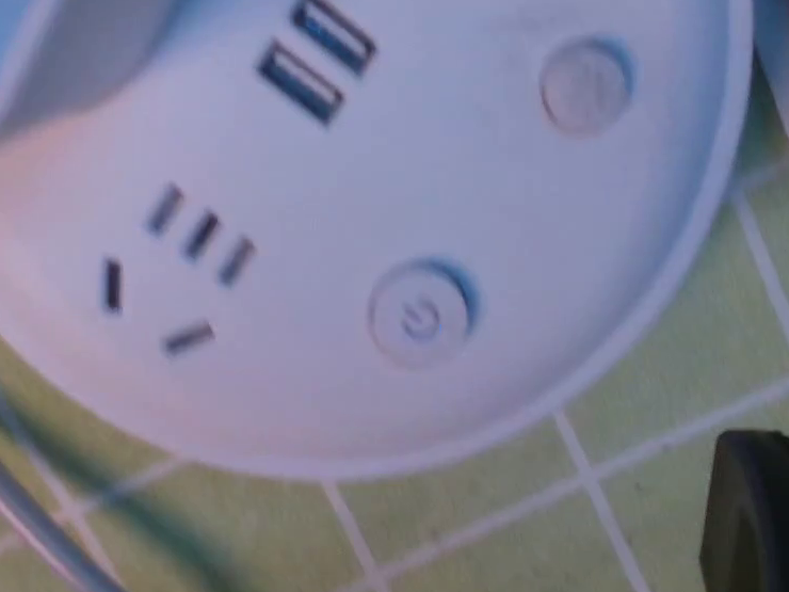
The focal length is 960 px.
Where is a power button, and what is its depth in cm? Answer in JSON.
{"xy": [419, 304], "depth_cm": 15.2}
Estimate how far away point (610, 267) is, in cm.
15.3
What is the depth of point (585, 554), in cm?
18.8
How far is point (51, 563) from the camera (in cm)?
18.7
